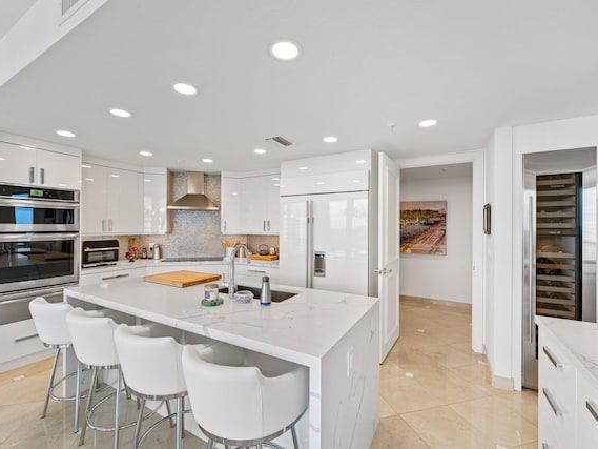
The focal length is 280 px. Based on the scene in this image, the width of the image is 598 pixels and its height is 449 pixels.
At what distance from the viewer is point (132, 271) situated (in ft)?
12.6

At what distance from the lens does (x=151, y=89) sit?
68.6 inches

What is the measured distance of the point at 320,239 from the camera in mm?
3288

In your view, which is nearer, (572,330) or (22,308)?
(572,330)

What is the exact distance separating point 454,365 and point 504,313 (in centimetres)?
84

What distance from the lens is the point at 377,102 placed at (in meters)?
1.93

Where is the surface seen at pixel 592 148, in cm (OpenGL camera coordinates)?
(227, 59, -216)

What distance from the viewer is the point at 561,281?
2.28m

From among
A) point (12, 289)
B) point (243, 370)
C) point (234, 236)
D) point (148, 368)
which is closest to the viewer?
point (243, 370)

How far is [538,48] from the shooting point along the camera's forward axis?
133 centimetres

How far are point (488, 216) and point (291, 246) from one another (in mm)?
2146

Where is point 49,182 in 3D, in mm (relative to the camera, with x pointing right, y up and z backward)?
(-2691, 453, -2951)

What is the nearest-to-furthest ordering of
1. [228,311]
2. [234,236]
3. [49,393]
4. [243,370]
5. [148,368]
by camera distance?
1. [243,370]
2. [148,368]
3. [228,311]
4. [49,393]
5. [234,236]

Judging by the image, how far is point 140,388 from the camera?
142cm

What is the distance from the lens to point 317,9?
1081 millimetres

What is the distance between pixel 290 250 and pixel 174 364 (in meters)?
2.20

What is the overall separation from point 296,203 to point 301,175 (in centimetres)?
37

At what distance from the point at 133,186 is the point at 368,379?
13.1ft

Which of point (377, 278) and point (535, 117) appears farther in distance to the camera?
point (377, 278)

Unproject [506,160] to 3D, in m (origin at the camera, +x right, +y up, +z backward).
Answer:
(1.81, 0.56, -2.44)

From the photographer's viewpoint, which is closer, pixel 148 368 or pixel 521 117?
pixel 148 368

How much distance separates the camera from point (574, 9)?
3.59 feet

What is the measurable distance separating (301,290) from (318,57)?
1650 mm
